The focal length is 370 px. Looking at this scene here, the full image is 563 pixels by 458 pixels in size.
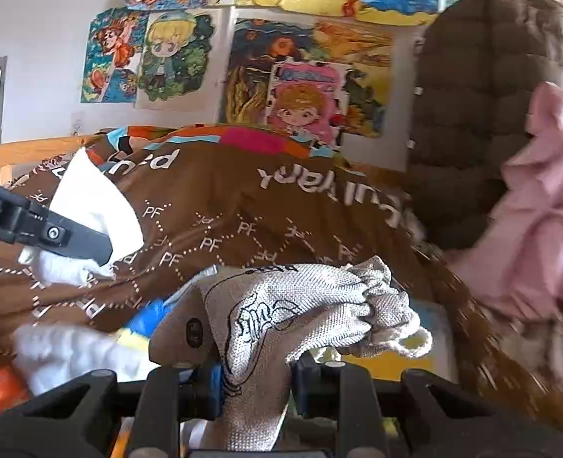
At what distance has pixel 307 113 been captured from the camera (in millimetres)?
1158

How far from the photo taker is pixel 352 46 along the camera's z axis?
3.596 feet

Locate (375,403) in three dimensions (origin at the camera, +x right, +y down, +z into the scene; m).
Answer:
(0.021, 0.037, 0.073)

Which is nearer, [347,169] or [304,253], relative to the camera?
[304,253]

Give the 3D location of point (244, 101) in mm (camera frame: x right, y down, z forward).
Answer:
(-115, -422, 1173)

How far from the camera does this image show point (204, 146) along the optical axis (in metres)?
0.809

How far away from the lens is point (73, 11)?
114.1 centimetres

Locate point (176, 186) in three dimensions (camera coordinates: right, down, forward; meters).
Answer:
(-0.207, -0.087, 0.715)

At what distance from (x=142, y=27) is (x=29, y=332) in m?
1.256

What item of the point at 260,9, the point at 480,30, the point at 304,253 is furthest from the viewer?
the point at 260,9

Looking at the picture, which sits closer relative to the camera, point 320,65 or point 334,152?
point 334,152

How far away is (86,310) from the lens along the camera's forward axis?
43.4 cm

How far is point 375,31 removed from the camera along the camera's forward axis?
1074 millimetres

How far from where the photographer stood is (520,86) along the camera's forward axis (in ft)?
1.897

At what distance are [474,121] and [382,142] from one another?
1.519 ft

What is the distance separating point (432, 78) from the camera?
812 millimetres

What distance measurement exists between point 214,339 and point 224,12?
1.263 meters

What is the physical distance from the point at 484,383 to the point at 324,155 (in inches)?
23.76

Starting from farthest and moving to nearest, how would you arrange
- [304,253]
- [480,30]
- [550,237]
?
[480,30] → [304,253] → [550,237]

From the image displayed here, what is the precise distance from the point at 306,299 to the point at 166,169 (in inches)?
26.84

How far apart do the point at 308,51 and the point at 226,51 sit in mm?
270

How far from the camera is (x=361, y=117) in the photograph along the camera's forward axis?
1.145 m

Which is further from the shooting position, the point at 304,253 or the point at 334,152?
the point at 334,152
